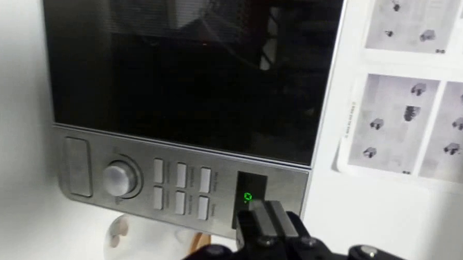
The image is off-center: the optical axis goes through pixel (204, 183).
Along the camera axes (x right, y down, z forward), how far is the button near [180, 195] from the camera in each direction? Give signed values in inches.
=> -0.8, 0.4, 12.7
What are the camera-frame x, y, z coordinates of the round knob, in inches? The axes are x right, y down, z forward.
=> -2.8, -0.1, 13.0
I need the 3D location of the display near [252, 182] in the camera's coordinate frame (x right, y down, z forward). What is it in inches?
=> 1.5, 0.0, 11.6
